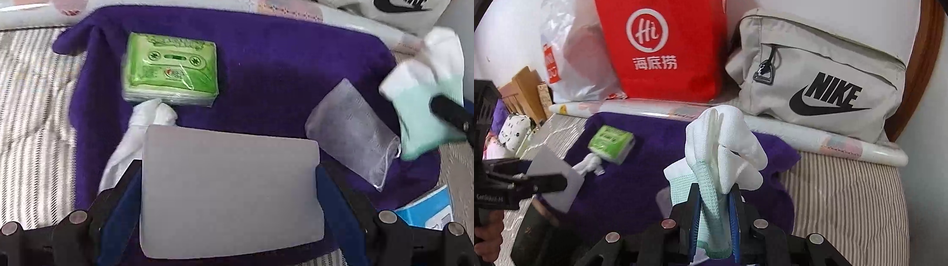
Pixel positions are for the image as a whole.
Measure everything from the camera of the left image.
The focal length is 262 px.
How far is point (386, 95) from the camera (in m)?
0.18
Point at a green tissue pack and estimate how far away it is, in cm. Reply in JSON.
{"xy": [171, 69], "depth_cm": 19.4}
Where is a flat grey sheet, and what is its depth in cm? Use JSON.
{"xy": [230, 193], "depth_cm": 9.9}
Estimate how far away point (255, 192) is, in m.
0.10
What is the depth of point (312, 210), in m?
0.11
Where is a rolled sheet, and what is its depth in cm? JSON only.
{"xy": [24, 9], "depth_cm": 17.6}
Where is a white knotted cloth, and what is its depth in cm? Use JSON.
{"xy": [134, 136], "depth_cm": 16.6}
